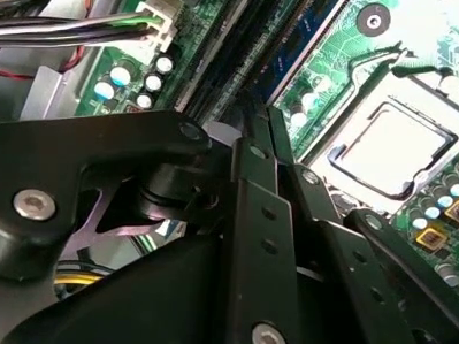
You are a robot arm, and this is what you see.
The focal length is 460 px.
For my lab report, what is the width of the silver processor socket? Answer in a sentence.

Width-wise, the silver processor socket comes in at 63 mm.

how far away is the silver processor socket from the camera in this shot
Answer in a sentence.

Seen from the camera, the silver processor socket lies at a depth of 177 mm.

